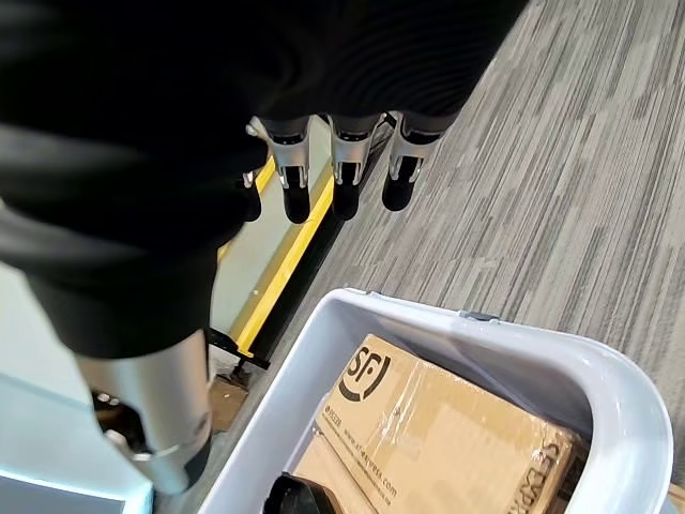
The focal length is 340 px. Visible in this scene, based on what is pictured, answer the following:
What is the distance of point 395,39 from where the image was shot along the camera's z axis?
6.1 cm

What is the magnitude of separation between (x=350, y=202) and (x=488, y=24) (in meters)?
0.124

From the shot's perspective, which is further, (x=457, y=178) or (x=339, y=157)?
(x=457, y=178)

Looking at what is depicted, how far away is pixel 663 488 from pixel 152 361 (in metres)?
0.197

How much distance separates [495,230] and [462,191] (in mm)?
238

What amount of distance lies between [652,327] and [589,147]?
0.454m

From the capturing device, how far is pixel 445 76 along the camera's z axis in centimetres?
7.2

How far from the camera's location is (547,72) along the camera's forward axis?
1001 mm

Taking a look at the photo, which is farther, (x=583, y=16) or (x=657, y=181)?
(x=583, y=16)

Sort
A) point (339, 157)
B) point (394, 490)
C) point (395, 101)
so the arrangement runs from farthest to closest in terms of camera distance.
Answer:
1. point (394, 490)
2. point (339, 157)
3. point (395, 101)

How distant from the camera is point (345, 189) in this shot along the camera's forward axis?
178mm

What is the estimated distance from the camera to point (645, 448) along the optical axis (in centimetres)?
14.3

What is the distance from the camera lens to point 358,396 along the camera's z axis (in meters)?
0.379

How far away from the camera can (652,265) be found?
557mm

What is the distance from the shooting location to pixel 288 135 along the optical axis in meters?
0.131

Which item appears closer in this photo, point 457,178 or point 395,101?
point 395,101

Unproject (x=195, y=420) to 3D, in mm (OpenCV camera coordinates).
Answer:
(-29, 33, 76)

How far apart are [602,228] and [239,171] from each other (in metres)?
0.811

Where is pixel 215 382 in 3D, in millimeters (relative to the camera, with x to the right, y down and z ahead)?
(-533, 526, 1629)

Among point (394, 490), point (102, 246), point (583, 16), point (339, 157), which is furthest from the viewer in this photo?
point (583, 16)

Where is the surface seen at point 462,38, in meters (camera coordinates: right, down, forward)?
(0.026, -0.044, 0.064)

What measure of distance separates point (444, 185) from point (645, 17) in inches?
24.16

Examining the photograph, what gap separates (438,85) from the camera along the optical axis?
7.4 cm
